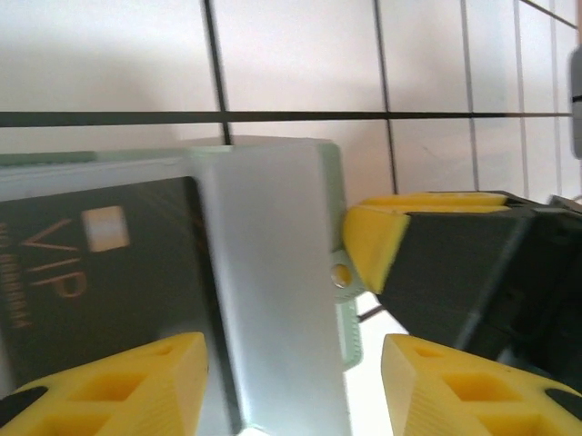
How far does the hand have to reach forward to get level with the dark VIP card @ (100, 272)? 0.5 in.
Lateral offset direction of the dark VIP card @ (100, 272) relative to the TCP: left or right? Left.
